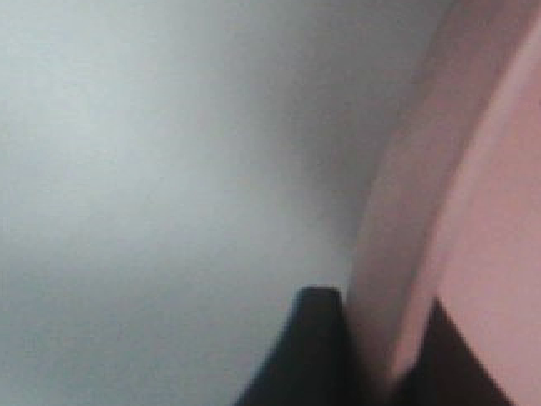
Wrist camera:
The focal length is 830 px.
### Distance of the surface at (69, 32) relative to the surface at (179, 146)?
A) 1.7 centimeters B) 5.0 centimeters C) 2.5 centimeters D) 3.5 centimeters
D) 3.5 centimeters

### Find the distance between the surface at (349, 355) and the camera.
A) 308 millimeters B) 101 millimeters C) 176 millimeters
B) 101 millimeters

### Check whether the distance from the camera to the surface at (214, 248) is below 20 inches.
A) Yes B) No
A) Yes

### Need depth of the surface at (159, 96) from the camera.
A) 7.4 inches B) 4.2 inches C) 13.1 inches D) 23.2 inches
A) 7.4 inches

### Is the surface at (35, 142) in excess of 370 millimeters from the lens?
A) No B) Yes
A) No

